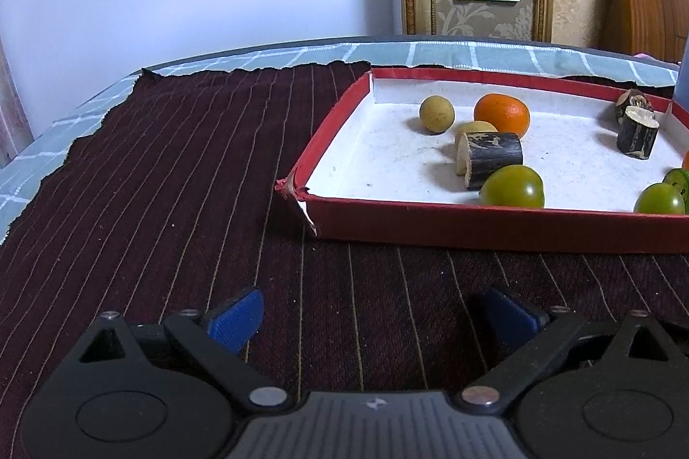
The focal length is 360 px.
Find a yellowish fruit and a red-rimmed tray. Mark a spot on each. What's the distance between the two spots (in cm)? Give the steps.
Yellowish fruit: pixel (436, 112), depth: about 26.7 cm
Red-rimmed tray: pixel (369, 177), depth: about 23.5 cm
Offset across the image: about 7.3 cm
Depth offset = 26.7 - 23.5 = 3.2 cm
Straight-line distance = sqrt(offset across the image^2 + depth offset^2) = sqrt(7.3^2 + 3.2^2) = 8.0 cm
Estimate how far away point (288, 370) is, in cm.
13.5
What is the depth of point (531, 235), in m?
0.164
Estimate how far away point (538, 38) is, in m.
0.829
